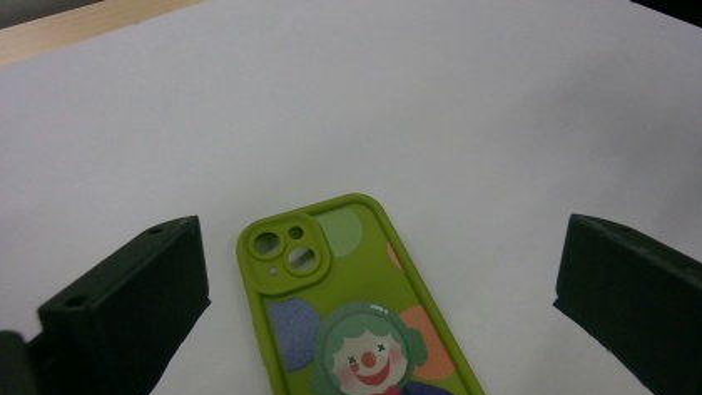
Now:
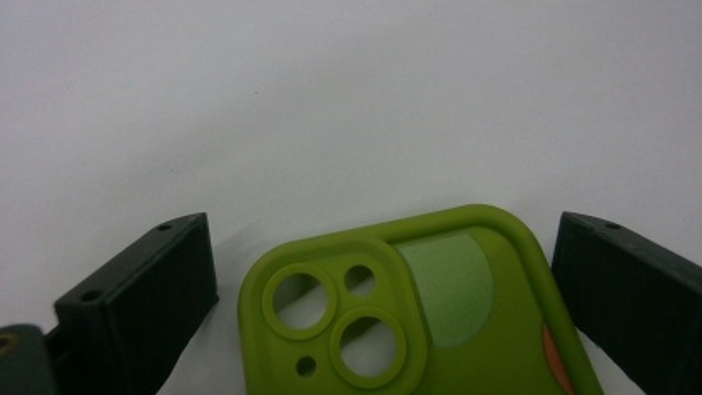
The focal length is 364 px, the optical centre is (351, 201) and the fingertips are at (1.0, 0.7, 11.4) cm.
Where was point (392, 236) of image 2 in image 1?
[312, 211]
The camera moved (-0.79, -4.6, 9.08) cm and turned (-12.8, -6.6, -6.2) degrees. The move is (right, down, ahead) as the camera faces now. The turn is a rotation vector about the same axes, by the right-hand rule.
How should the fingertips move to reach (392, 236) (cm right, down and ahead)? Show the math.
In image 1: (312, 211)
Lens distortion: small
Without the rotation = (312, 211) rotated by (12.8, 6.6, 6.2) degrees = (357, 127)
Shift in y = 127 - 236 = -109 px
Pixels from centre = 127 - 201 = -74 px
Depth = (focal length · move down - pixels from centre · move ahead) / shift = (364 · (-4.6) - (-74) · 9.08) / (-109) = (-1674.4 - (-671.92)) / (-109) = -1002.48 / (-109) = 9.2 cm
Right of the camera = (x - centre x) · depth / focal length = (392 - 351) · 9.2 / 364 = 1.0 cm
Down from the camera = (y - centre y) · depth / focal length = (236 - 201) · 9.2 / 364 = 0.9 cm
From the fingertips = (right, down, depth) - fingertips = (1.0, 0.9, 9.2) - (1.0, 0.7, 11.4) = (0.0, 0.2, -2.2) cm
Between the fingers? yes
